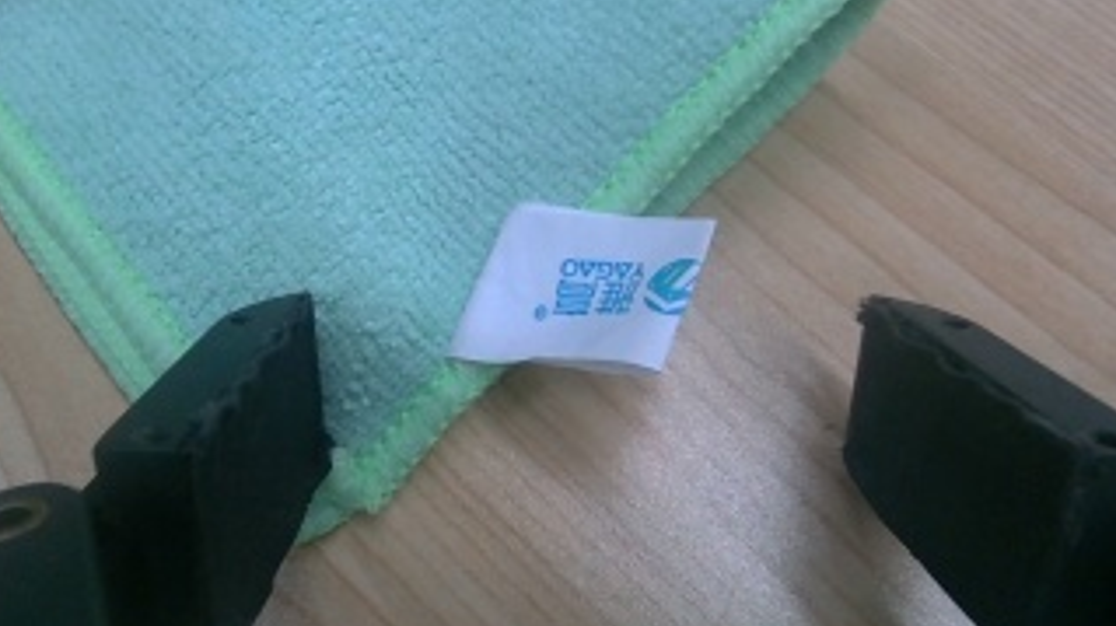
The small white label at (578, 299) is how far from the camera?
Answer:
89 mm
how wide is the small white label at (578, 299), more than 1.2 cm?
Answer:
yes
